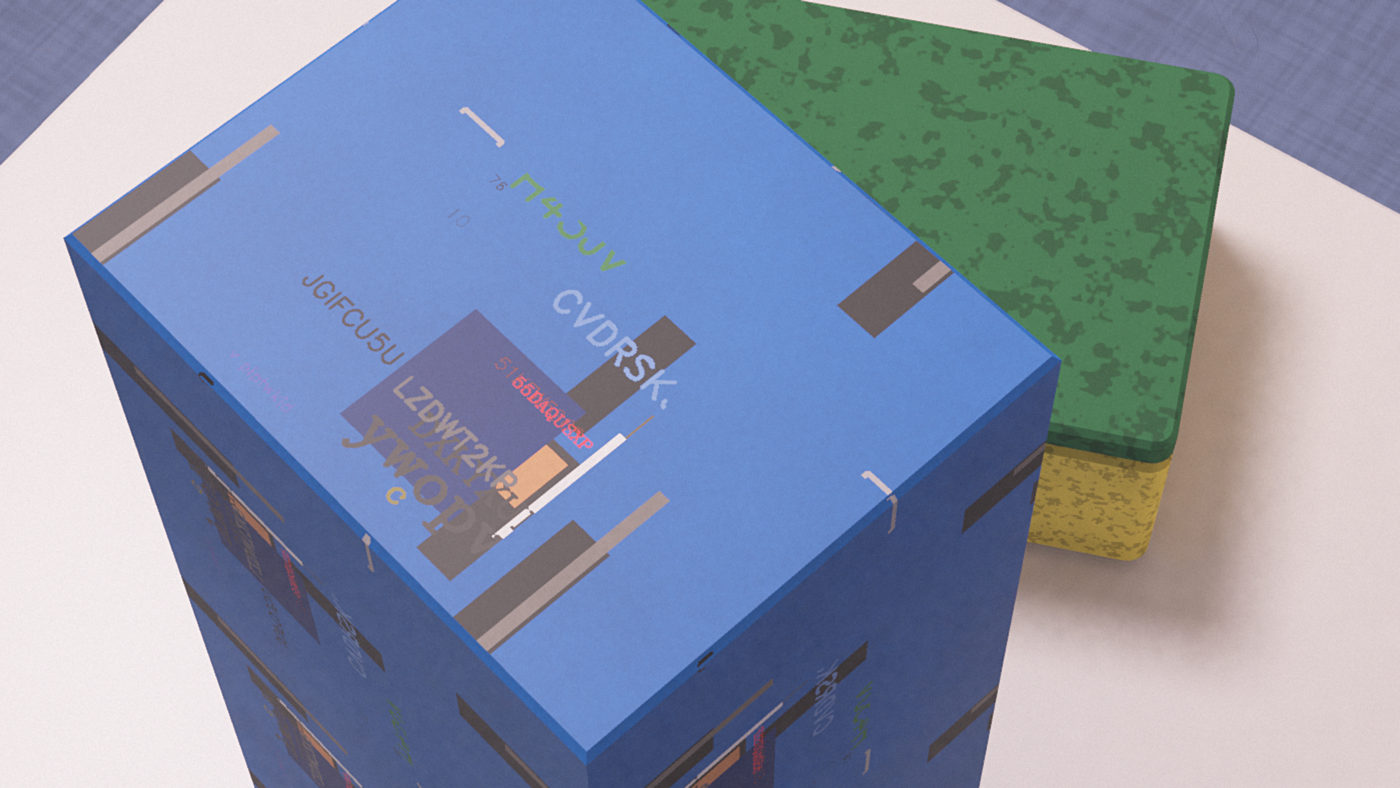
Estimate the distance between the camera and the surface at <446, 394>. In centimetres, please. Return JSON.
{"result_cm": 30.2}
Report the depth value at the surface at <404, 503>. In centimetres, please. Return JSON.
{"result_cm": 29.5}
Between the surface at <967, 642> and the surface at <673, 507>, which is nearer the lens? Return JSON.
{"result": "surface at <673, 507>"}
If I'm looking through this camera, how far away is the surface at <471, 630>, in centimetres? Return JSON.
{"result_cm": 28.8}
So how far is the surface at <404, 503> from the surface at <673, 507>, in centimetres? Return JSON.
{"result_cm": 2.7}
